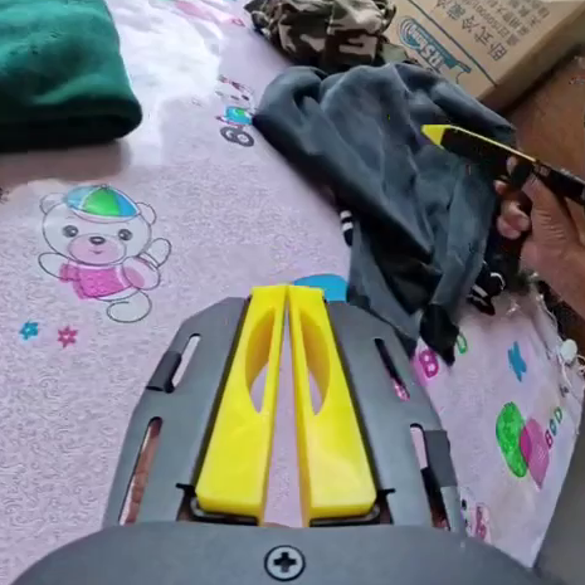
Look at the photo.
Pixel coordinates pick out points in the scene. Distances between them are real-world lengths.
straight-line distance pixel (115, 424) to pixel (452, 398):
42.9 cm.
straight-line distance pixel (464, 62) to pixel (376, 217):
92.9 cm.
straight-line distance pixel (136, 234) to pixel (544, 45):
123.3 cm.
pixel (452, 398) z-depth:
45.9 cm.
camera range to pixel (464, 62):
95.1 cm.
